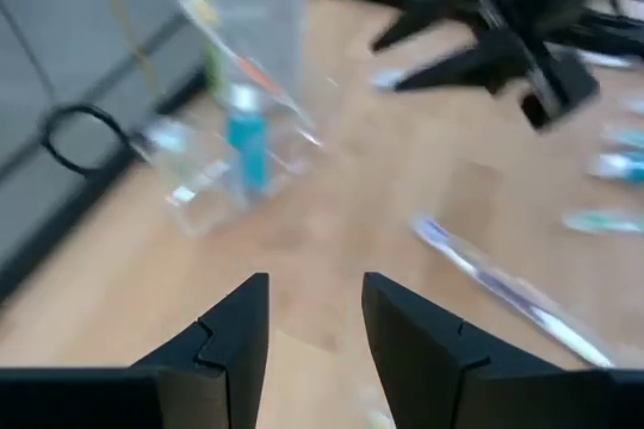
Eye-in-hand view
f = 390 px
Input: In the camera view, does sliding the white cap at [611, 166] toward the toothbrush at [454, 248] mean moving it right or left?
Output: left
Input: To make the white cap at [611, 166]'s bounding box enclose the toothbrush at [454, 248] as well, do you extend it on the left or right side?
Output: left
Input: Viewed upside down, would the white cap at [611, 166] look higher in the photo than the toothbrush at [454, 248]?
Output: no
